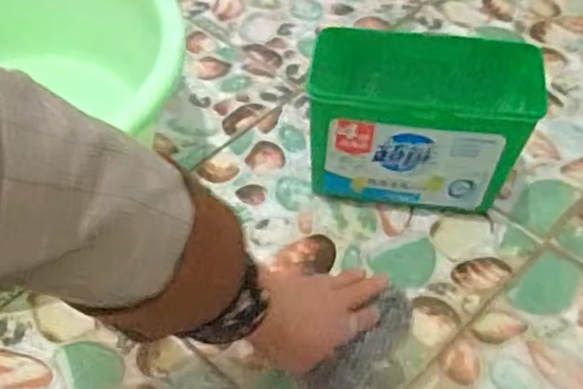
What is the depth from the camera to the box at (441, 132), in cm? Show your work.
Opposite edges: (309, 110), (546, 110)
True size parallel to the image plane: about 21.1 cm
Size in the image = 546 - 309 = 237 px
Focal length: about 680 px
Distance from the camera = focal length * true size / size in the image = 680 * 21.1 / 237 = 60.5 cm
